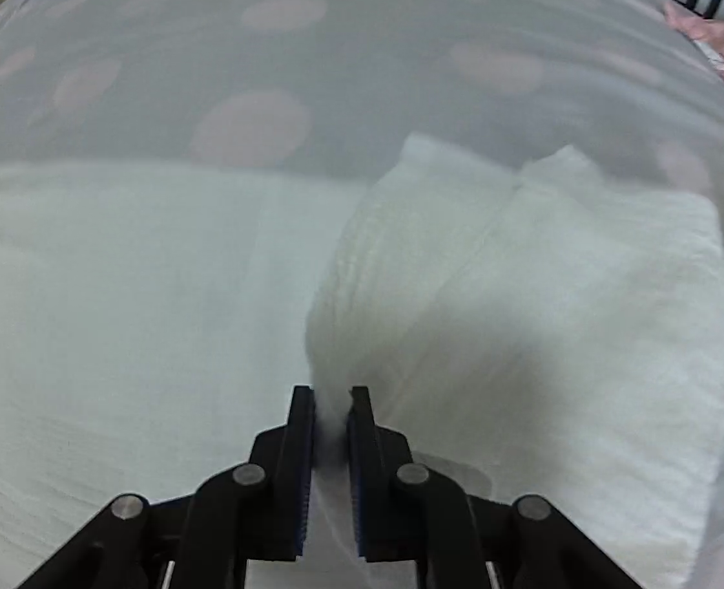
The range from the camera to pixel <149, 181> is 19.3 centimetres.
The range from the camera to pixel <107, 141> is 20.5 centimetres.
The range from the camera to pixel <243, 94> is 22.1 centimetres.
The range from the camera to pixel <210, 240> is 17.9 centimetres.
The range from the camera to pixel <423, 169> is 19.9 centimetres.
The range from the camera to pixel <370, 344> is 16.1 centimetres.
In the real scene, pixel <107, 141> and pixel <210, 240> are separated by 12.1 centimetres, point to point.
